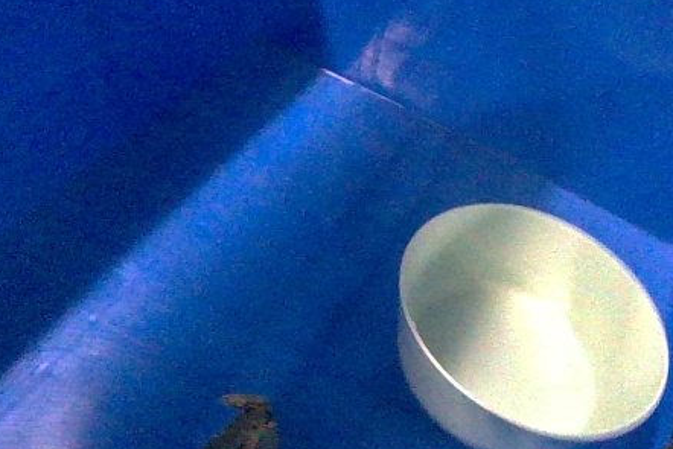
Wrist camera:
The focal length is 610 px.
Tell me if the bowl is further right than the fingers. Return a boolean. True
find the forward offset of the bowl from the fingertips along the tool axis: 17.5 cm.
